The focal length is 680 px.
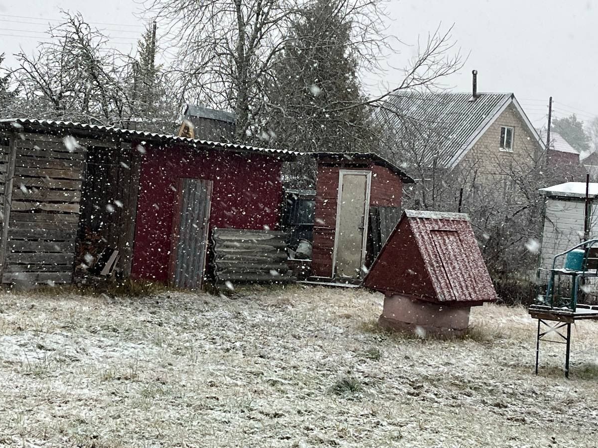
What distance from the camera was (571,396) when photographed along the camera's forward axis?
304 inches

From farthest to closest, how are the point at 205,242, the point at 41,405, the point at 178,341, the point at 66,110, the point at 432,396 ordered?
the point at 66,110 > the point at 205,242 > the point at 178,341 > the point at 432,396 > the point at 41,405

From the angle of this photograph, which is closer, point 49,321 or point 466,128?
point 49,321

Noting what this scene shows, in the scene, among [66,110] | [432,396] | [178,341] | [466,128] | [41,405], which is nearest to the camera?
[41,405]

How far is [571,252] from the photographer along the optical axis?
8.65m

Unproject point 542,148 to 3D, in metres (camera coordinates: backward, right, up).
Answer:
(-31.45, 11.25, 3.49)

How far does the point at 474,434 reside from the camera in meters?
5.97

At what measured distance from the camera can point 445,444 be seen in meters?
5.64

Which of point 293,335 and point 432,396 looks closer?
point 432,396

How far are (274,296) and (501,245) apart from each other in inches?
229

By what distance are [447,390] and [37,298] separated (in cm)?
698

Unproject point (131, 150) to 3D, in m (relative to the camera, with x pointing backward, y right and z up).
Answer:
(-13.39, -3.30, 1.45)

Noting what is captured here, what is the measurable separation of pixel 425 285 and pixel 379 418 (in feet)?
13.0

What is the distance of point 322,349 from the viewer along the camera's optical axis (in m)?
9.22

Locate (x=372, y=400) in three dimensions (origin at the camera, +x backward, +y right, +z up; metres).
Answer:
(-6.95, 0.75, -1.81)

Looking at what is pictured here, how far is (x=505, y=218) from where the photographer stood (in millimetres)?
16250

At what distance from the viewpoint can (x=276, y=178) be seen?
50.2 ft

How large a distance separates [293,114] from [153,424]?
1555cm

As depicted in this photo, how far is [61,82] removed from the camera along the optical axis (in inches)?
766

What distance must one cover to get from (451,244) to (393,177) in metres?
6.08

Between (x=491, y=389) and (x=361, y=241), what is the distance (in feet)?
26.9

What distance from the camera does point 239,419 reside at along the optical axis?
5938 mm

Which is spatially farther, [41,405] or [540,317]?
[540,317]
